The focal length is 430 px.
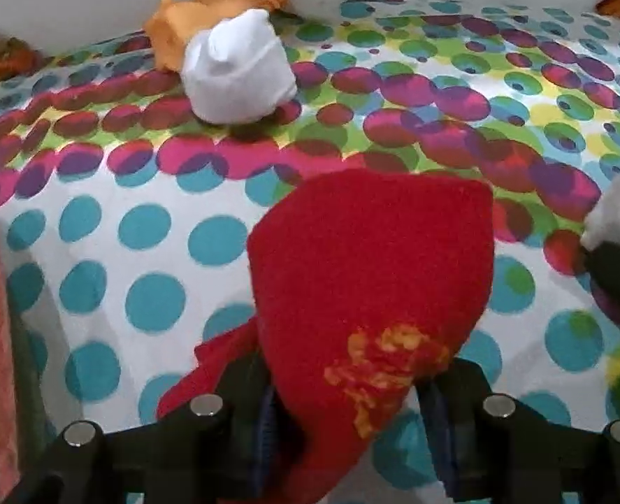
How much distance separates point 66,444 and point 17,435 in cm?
4.0

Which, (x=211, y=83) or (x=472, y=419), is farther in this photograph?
(x=211, y=83)

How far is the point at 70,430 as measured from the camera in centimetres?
7.0

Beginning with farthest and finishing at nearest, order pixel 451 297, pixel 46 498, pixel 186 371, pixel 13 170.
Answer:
pixel 13 170, pixel 186 371, pixel 451 297, pixel 46 498

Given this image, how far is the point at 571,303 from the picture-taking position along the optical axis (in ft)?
0.452

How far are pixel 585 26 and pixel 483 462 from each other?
0.350 metres

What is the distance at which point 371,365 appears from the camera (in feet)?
0.245

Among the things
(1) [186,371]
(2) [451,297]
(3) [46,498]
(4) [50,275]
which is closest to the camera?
(3) [46,498]

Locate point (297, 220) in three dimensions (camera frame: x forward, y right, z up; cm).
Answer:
(9.8, -0.3, 0.7)

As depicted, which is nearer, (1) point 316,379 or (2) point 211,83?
(1) point 316,379

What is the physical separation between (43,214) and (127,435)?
0.147m

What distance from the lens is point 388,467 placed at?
0.378 feet

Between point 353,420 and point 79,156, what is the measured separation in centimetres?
19.6

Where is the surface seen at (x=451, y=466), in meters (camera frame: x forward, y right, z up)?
(0.067, 0.024, -0.039)

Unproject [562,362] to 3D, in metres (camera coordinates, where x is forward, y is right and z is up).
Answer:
(0.126, 0.085, -0.040)

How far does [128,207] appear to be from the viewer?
0.584ft

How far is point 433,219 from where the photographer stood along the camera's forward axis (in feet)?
0.292

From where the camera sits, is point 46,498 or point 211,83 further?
point 211,83

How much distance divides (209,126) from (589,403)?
0.204m

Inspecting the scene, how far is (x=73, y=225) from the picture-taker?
17.4cm

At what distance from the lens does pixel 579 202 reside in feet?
0.537

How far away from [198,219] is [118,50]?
0.601 ft

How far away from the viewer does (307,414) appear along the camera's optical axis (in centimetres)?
7.6
